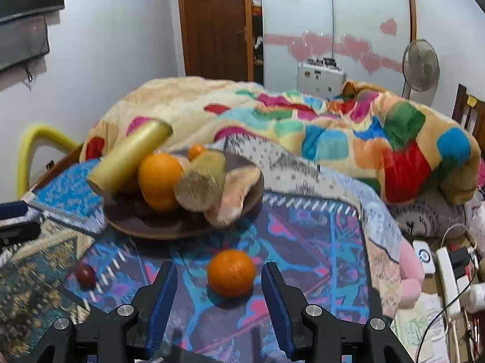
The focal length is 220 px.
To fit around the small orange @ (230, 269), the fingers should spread 35 mm.
